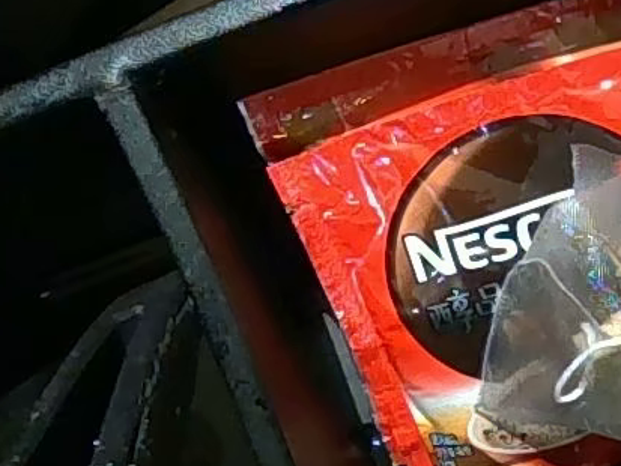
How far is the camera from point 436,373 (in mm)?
156

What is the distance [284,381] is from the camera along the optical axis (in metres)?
0.135

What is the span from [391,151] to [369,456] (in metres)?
0.051

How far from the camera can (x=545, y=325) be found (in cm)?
13.9

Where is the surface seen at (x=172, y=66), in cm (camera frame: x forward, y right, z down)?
(12.5, -1.6, -1.9)

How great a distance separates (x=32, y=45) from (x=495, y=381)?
0.299ft

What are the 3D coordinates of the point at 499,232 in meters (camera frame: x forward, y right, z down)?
(0.143, 0.028, 0.000)

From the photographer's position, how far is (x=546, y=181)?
138 millimetres

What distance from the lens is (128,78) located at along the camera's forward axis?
0.403 feet

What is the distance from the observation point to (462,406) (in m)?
0.159

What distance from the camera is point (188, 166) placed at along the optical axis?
129mm

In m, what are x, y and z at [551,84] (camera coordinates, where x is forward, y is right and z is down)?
(0.133, 0.033, -0.020)

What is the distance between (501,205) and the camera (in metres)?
0.141

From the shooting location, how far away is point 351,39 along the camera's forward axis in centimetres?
13.4

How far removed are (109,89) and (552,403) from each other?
7.5 cm
